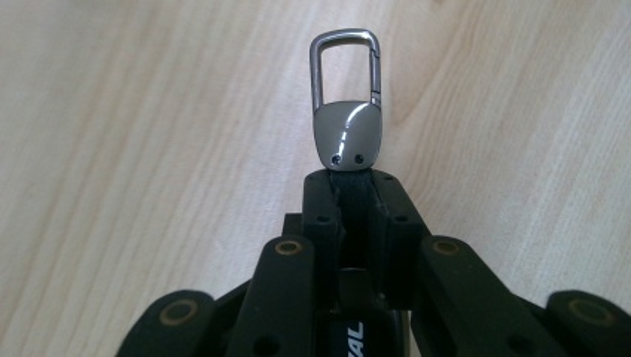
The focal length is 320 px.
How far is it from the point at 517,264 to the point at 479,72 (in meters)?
0.081

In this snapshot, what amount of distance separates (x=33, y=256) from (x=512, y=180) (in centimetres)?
21.5

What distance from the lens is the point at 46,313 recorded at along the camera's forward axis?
14.6 cm

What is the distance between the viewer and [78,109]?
14.8 cm

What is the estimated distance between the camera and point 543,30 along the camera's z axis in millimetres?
134

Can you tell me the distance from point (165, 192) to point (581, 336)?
0.472 ft

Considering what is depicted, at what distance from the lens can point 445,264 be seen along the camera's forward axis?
0.219ft

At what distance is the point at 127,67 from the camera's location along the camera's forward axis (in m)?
0.146

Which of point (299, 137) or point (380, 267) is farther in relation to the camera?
point (299, 137)

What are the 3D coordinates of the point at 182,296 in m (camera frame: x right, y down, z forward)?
(-0.025, 0.022, 0.061)

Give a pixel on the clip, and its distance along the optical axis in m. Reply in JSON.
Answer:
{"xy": [347, 112], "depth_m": 0.097}

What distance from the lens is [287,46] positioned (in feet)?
0.463

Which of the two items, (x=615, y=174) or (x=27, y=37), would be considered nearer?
(x=615, y=174)

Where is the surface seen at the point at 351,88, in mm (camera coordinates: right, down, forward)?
(16, -39, 139)

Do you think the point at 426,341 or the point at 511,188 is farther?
the point at 511,188

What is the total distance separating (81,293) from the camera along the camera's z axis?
0.477ft

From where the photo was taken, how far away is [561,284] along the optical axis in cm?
13.0
